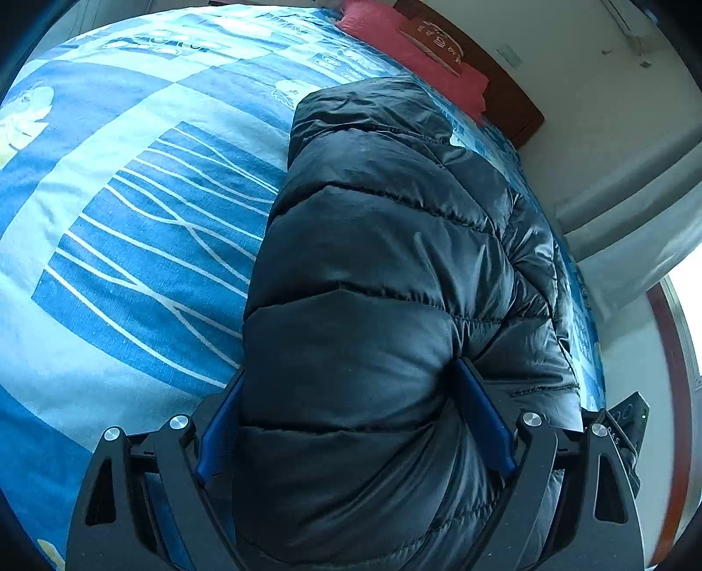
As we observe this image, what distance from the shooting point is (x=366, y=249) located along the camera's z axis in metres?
0.086

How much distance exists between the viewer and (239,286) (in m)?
0.112

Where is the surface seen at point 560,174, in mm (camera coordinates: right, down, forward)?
(1010, -587, 923)

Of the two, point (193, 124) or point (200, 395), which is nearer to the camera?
point (200, 395)

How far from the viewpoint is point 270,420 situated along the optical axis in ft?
0.246

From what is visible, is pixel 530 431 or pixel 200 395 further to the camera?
pixel 200 395

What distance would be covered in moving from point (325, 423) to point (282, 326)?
0.107ft

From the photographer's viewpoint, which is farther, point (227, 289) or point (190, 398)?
point (227, 289)

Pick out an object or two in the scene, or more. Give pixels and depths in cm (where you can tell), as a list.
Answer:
- bed (132,264): 8.3 cm
- red pillow (417,57)
- dark headboard (505,88): 101.9 cm
- black puffer jacket (377,272): 8.6 cm

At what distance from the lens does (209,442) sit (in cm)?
6.2

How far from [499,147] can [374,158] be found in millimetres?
1281

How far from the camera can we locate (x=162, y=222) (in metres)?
0.098

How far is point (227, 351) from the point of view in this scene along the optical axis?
0.099 meters

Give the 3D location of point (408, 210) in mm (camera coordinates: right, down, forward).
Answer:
(21, -32, 96)

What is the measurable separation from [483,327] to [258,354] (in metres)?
0.094

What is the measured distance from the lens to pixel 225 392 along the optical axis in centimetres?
8.3

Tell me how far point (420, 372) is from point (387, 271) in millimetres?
37

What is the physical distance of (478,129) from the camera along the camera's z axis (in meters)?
0.854
